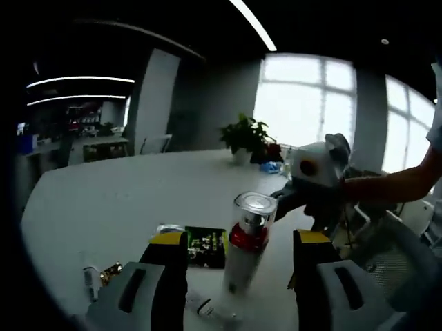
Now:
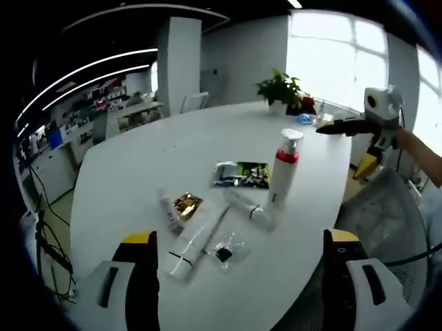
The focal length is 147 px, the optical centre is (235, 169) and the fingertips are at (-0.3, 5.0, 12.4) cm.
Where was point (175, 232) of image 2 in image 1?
out of view
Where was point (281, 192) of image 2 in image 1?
[242, 284]
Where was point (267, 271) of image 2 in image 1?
out of view
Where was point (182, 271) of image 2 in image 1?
out of view
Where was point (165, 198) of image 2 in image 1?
[89, 267]
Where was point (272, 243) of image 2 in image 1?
out of view
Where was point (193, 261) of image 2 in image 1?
out of view
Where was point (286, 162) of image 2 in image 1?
[249, 251]
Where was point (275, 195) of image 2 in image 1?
[233, 286]
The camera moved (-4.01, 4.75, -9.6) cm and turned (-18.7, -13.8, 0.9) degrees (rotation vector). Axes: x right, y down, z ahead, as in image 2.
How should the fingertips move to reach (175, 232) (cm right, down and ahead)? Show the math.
In image 1: out of view, so can't triangulate
Depth ≈ 23.6 cm
Right of the camera ≈ -11.2 cm
Down from the camera ≈ 11.6 cm
Offset = (right, down, depth) - fingertips = (-11.2, 11.6, 23.6) - (-0.3, 5.0, 12.4) = (-10.9, 6.6, 11.2) cm
Is that point where the fingertips would close? no
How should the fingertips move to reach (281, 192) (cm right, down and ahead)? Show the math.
In image 1: (242, 284)
Lens distortion: too large to triangulate
Depth ≈ 27.0 cm
Right of the camera ≈ 8.8 cm
Down from the camera ≈ 4.2 cm
Offset = (right, down, depth) - fingertips = (8.8, 4.2, 27.0) - (-0.3, 5.0, 12.4) = (9.1, -0.8, 14.6) cm
Is that point where the fingertips would close? no
